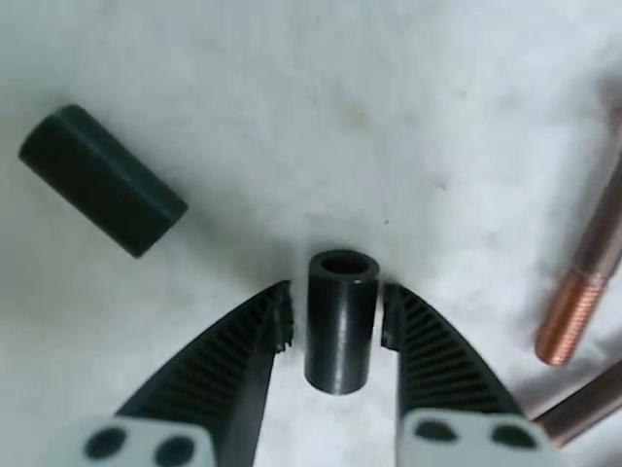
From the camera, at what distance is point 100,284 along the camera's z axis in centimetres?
11.5

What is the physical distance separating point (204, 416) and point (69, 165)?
2.28 inches

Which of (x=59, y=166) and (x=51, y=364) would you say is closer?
(x=59, y=166)

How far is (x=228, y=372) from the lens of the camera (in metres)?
0.092

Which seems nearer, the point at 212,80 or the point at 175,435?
the point at 175,435

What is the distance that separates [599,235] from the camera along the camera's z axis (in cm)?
10.2

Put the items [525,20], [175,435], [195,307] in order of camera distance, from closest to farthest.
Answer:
1. [175,435]
2. [525,20]
3. [195,307]

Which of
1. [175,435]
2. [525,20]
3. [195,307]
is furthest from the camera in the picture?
[195,307]

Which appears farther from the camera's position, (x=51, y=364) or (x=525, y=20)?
(x=51, y=364)

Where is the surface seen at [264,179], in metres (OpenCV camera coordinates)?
(-0.013, -0.013, 0.106)

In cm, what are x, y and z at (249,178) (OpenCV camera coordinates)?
(-1.7, -1.3, 10.6)

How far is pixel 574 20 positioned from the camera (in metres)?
0.094

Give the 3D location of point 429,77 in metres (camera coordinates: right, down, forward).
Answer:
(0.024, -0.035, 0.098)

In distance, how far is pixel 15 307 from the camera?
0.118 metres

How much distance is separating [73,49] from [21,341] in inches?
3.13

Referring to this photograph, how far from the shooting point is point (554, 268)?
11.3cm

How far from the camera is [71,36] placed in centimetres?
9.6

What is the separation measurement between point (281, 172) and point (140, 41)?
4.2 cm

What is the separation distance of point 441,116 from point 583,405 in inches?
3.40

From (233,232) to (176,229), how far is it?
14mm

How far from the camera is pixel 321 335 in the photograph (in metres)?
0.108

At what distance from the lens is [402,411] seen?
8.2 cm
